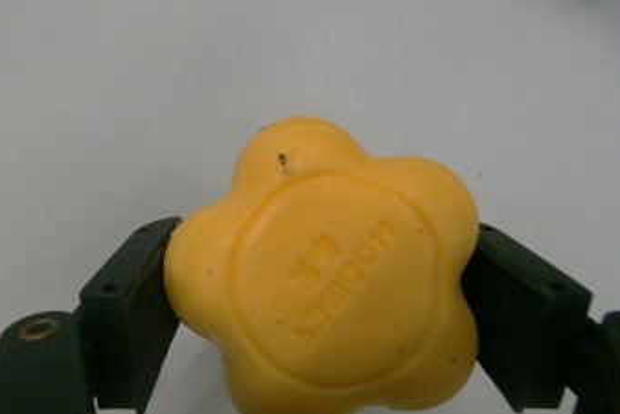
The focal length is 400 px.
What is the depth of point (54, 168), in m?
0.17
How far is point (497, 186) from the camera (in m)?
0.16
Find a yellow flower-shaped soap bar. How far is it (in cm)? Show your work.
Position in the image: (315, 264)
Opposite edges: (166, 278), (459, 278)
Size in pixels = 459 - 166 = 293 px
Real size ≈ 5.5 cm
Depth = focal length × real size / size in pixels = 400 × 5.5 / 293 = 7.5 cm
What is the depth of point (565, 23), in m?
0.18
